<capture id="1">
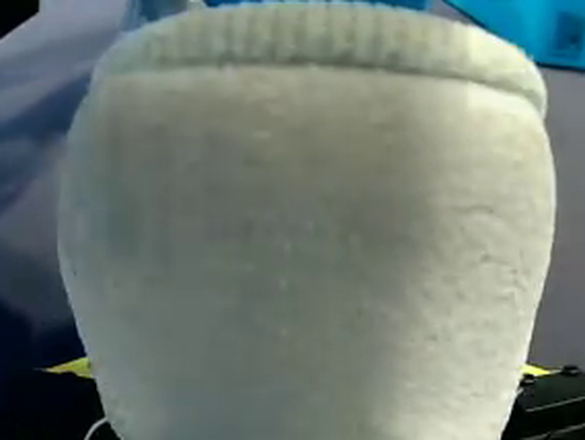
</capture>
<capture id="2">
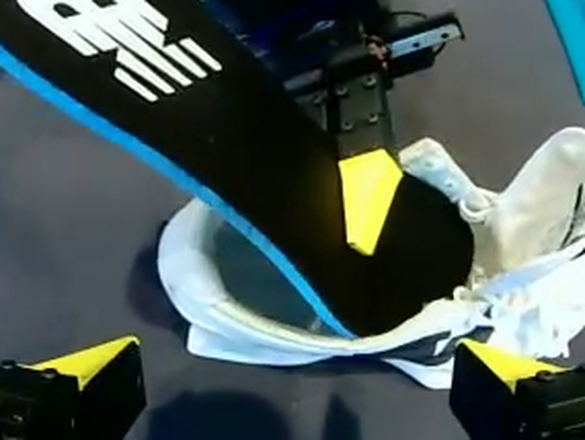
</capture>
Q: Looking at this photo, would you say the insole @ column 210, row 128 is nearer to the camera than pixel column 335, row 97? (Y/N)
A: Y
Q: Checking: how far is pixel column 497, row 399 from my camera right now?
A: 0.078m
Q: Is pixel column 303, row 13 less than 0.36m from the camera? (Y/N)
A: Y
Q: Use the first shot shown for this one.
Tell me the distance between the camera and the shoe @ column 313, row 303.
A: 0.049m
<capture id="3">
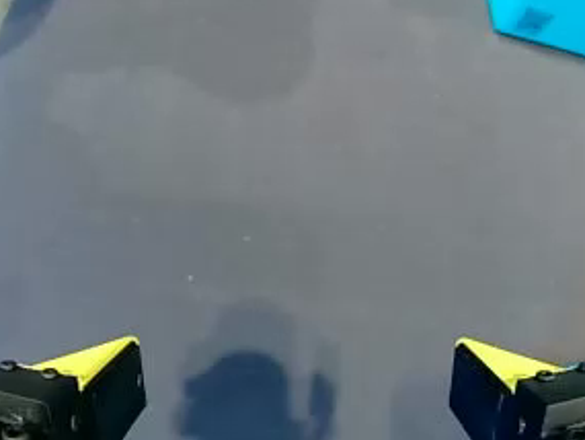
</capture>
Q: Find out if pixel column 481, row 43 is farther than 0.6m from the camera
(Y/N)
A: N
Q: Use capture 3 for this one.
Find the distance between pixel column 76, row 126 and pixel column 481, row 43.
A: 0.478m
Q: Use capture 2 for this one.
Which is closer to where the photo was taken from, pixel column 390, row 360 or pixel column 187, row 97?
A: Pixel column 187, row 97
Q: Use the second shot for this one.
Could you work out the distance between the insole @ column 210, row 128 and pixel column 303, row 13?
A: 0.113m
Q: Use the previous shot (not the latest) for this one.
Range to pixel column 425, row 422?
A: 0.252m
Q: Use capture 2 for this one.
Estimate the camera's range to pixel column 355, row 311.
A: 0.158m
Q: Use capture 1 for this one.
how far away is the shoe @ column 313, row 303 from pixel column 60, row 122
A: 0.288m
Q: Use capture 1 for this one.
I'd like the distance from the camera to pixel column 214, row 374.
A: 0.053m
